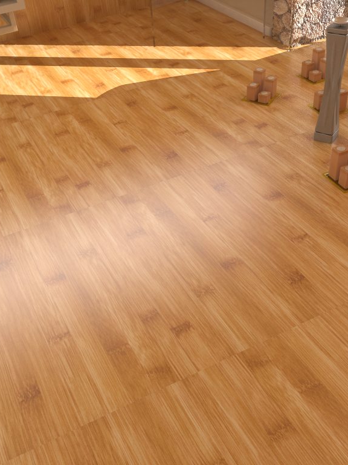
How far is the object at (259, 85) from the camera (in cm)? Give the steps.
Edge pixels: (261, 67), (261, 104)
True size ≈ 17.0 cm
Apparent size = 104 - 67 = 37 px
Focal length ≈ 540 px
Depth = focal length × true size / apparent size = 540 × 17.0 / 37 = 248.1 cm
